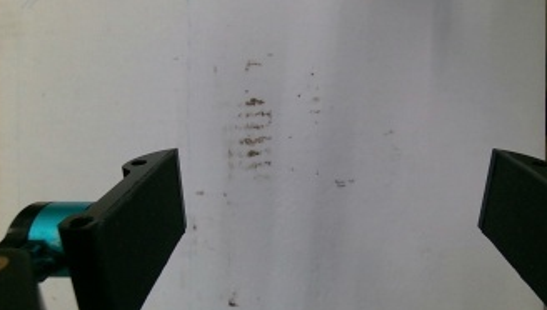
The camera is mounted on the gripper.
Quick one: depth of the spot at pixel 487,160?
Approximately 28.0 centimeters
Quick one: depth of the spot at pixel 85,157?
Approximately 35.7 centimeters
Quick one: depth of the spot at pixel 215,304?
Approximately 32.6 centimeters
Quick one: depth of the spot at pixel 314,155?
Approximately 31.0 centimeters
Quick one: depth of the spot at pixel 180,104?
Approximately 33.7 centimeters
Quick one: depth of the spot at pixel 536,127?
Approximately 27.2 centimeters
